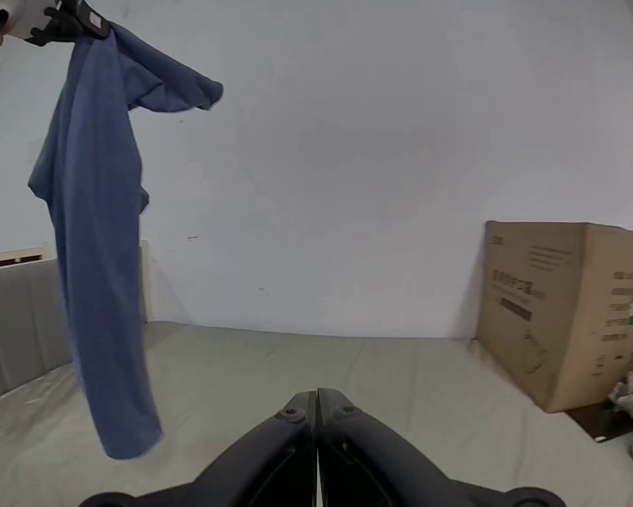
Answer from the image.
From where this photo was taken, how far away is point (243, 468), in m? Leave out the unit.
0.059

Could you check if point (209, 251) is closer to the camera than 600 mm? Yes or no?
no

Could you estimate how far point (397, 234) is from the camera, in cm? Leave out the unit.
114.2

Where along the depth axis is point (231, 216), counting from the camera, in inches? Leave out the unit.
47.9

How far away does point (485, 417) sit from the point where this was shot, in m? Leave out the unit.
0.578

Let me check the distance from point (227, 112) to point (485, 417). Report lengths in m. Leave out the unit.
1.425

